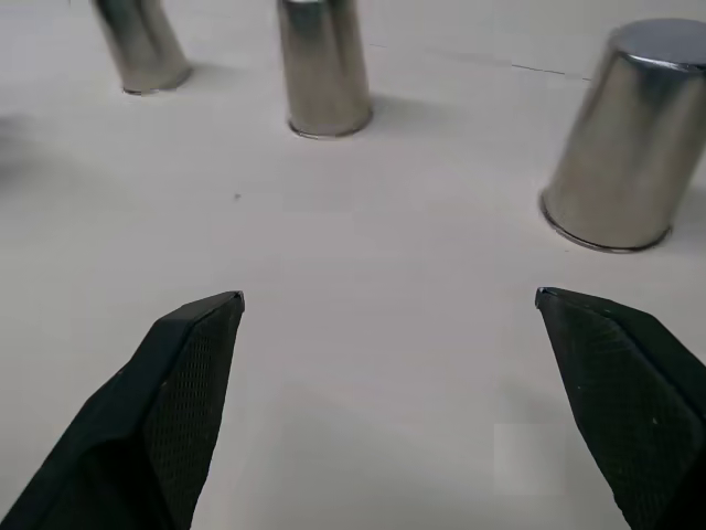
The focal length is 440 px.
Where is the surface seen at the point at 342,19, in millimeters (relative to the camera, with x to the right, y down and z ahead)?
(-3, -144, 254)

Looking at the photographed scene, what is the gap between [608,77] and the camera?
18.1 cm

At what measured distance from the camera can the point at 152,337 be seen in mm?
72

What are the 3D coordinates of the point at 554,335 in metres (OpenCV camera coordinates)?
(0.047, 0.016, 0.098)

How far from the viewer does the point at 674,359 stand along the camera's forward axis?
0.216 ft

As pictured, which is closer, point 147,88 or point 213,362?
point 213,362

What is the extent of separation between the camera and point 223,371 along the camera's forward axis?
0.09m

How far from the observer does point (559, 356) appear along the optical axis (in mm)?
94

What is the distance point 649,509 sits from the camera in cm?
6.5

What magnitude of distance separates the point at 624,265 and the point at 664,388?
0.567ft

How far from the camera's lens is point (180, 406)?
0.07m

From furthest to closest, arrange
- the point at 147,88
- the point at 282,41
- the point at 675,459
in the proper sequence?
1. the point at 147,88
2. the point at 282,41
3. the point at 675,459

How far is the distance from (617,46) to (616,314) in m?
0.15

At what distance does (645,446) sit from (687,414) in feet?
0.04

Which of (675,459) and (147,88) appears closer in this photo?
(675,459)

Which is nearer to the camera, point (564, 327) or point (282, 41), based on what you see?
point (564, 327)

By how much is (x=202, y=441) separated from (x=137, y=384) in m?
0.02

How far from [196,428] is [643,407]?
2.82 inches

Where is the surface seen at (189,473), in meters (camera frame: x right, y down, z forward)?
(-0.025, 0.033, 0.069)

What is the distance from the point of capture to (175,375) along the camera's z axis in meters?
0.07

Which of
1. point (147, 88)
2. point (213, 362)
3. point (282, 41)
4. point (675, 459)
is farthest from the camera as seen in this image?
point (147, 88)

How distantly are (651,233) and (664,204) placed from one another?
0.052ft

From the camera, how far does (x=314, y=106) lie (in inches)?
11.21
